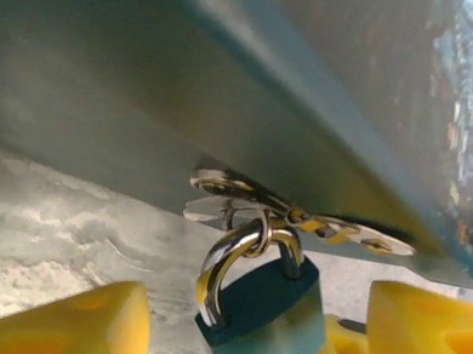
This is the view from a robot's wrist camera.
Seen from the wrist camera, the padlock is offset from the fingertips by 0.1 cm right.
